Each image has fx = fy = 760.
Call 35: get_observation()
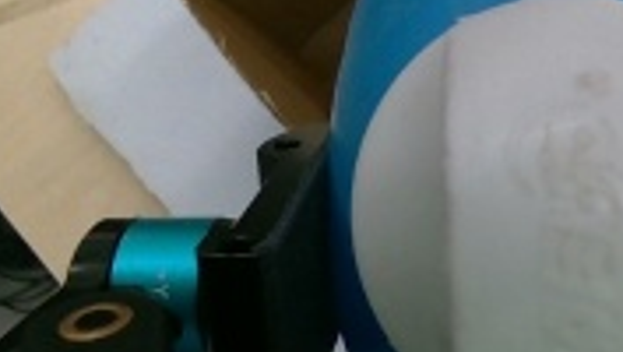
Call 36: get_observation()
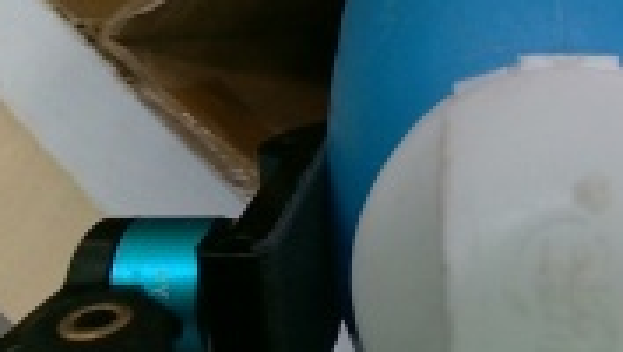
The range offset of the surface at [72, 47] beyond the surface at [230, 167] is 20.5 cm.
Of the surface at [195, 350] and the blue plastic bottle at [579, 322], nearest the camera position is the blue plastic bottle at [579, 322].
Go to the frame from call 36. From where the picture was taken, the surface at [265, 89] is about 17.4 cm away.
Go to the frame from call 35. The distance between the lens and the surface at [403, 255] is 7.1 cm.
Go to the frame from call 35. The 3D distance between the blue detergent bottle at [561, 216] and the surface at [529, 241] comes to 0.3 cm.
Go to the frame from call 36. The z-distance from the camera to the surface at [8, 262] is 35.8 cm.
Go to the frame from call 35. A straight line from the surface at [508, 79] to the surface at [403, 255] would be 1.9 cm long.
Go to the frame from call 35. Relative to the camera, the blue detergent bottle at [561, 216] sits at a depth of 5.8 cm.
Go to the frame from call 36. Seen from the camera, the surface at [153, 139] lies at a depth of 32.8 cm.
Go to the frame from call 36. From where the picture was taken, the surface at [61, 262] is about 35.0 cm away.
